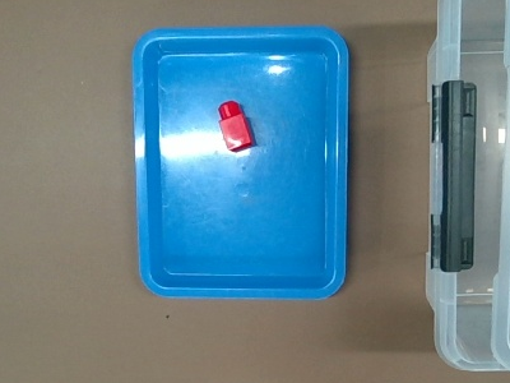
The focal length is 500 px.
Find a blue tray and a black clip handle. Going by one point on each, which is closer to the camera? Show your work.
Blue tray: pixel (151, 167), depth ~ 62.8 cm
Black clip handle: pixel (459, 174), depth ~ 45.1 cm
Compare the depths: 45.1 < 62.8
Closer: black clip handle
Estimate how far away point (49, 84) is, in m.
0.631
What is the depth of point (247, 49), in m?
0.607
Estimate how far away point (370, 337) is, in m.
0.660
